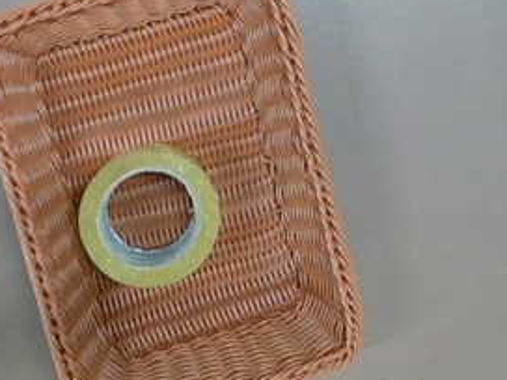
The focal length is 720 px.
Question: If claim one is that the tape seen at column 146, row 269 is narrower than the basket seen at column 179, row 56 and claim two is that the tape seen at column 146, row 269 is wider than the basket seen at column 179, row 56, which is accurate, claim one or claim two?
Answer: claim one

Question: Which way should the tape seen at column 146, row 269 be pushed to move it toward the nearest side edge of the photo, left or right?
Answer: left

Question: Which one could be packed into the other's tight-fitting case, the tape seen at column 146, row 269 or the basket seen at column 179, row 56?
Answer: the tape

